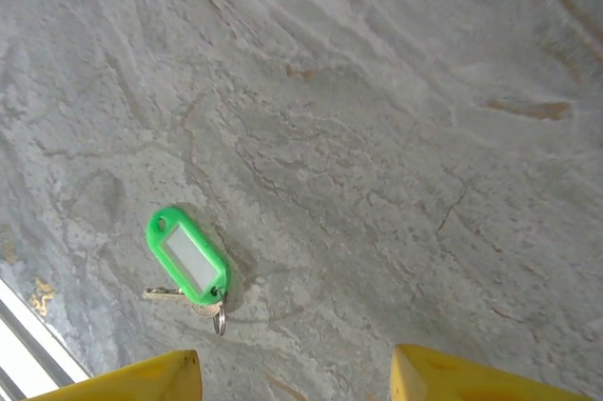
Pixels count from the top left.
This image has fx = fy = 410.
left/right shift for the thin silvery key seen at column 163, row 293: 57 millimetres left
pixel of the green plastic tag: column 187, row 256
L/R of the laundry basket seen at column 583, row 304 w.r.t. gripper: not in view
